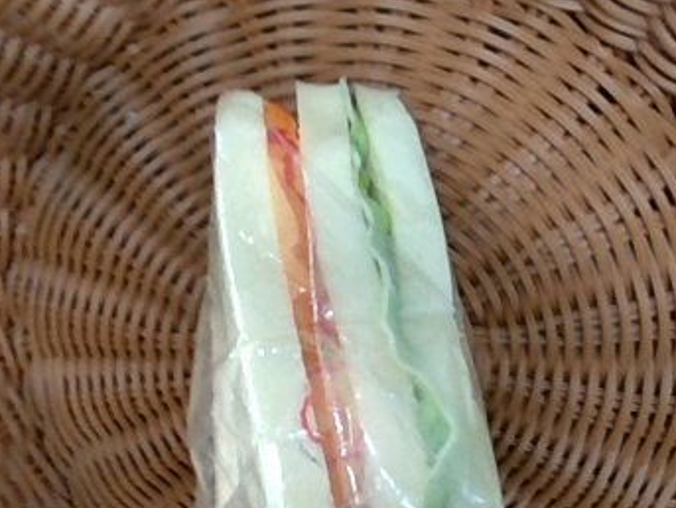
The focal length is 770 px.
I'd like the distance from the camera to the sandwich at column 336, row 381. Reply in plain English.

Close to 6 in.

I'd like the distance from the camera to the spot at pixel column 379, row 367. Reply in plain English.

Close to 6 in.

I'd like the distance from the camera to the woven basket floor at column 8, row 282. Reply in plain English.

Close to 9 in.

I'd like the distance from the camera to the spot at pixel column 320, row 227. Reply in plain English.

Close to 6 in.

